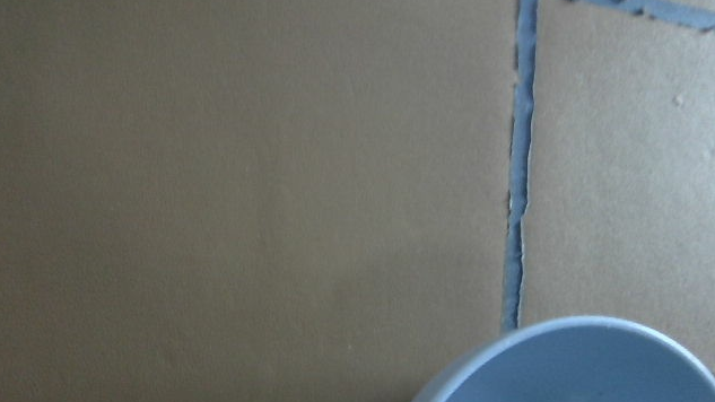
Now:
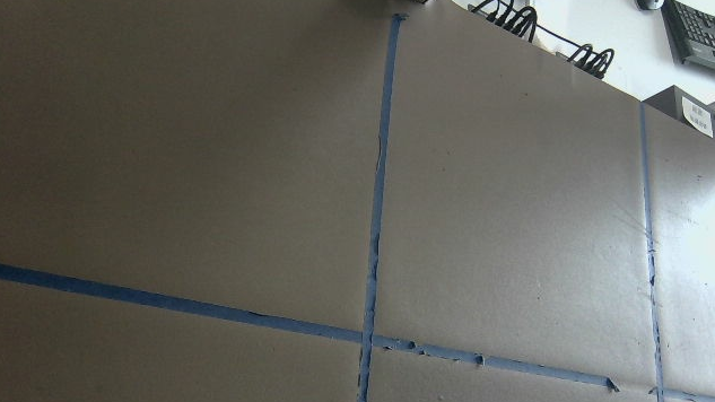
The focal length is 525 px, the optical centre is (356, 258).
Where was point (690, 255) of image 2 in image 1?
out of view
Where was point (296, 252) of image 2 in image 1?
out of view
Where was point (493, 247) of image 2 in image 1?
out of view
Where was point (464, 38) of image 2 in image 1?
out of view
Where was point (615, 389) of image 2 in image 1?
out of view
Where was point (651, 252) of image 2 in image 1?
out of view
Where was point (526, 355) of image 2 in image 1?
out of view
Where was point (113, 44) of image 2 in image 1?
out of view
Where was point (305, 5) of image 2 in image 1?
out of view
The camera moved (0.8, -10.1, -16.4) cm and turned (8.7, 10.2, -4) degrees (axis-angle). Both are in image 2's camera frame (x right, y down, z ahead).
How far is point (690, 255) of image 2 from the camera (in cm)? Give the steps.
Match in image 1: out of view, so can't triangulate
Depth by eye ≈ 70.6 cm
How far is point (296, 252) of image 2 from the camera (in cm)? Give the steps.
Match in image 1: out of view, so can't triangulate
Depth by eye ≈ 44.2 cm
